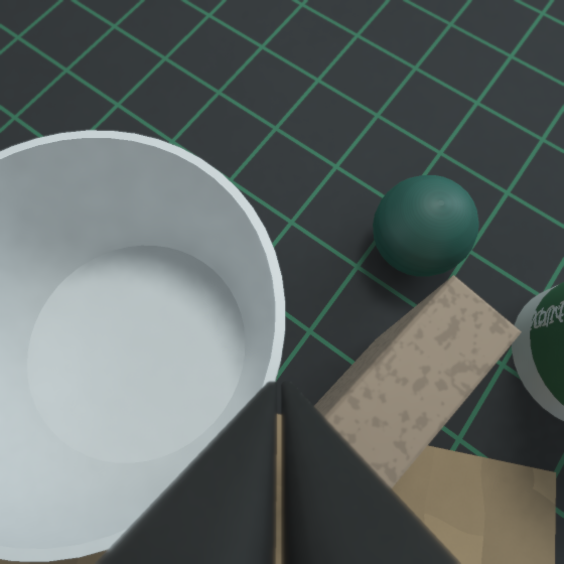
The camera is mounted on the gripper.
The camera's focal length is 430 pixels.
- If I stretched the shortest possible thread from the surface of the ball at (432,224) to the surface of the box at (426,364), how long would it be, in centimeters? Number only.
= 2.8
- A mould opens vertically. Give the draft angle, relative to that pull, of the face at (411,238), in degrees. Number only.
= 42
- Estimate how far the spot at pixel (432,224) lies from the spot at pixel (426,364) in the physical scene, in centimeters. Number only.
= 8.2
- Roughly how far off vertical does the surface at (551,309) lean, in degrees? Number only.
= 0
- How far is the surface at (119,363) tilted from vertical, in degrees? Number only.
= 90
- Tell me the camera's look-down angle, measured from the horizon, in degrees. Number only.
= 73
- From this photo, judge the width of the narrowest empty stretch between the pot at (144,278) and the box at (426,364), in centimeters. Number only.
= 1.3
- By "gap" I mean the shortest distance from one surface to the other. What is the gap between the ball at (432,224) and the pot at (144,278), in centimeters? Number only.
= 5.1
